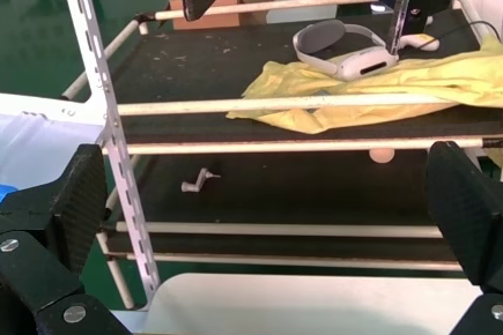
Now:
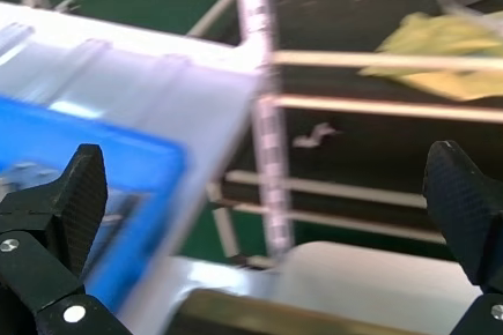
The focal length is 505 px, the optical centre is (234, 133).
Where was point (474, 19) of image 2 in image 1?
[319, 63]
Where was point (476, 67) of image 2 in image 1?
[319, 104]
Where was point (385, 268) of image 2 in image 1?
[243, 288]
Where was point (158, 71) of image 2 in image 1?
[13, 128]
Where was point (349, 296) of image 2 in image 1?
[212, 317]
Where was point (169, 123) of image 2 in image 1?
[20, 173]
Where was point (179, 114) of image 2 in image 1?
[30, 165]
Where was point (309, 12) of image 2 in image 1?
[181, 65]
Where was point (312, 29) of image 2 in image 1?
[183, 81]
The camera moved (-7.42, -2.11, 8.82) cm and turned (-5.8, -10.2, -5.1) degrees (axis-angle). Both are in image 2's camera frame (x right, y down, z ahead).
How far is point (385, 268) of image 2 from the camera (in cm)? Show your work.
In image 1: (243, 288)
Lens distortion: small
Corrected for the turn = (243, 288) rotated by (5.8, 10.2, 5.1) degrees = (321, 240)
Disparity in x = 321 - 385 = -64 px
Pixels from centre = 321 - 234 = 87 px
Depth = (focal length * move right - pixels from centre * move ahead) / disparity = (505 * (-7.42) - 87 * 8.82) / (-64) = (-3747.1 - 767.34) / (-64) = -4514.44 / (-64) = 70.5 cm
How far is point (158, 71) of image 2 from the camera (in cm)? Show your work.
In image 1: (13, 128)
Lens distortion: small
Corrected for the turn = (13, 128) rotated by (5.8, 10.2, 5.1) degrees = (115, 64)
Disparity in x = 115 - 158 = -43 px
Pixels from centre = 115 - 234 = -119 px
Depth = (focal length * move right - pixels from centre * move ahead) / disparity = (505 * (-7.42) - (-119) * 8.82) / (-43) = (-3747.1 - (-1049.58)) / (-43) = -2697.52 / (-43) = 62.7 cm
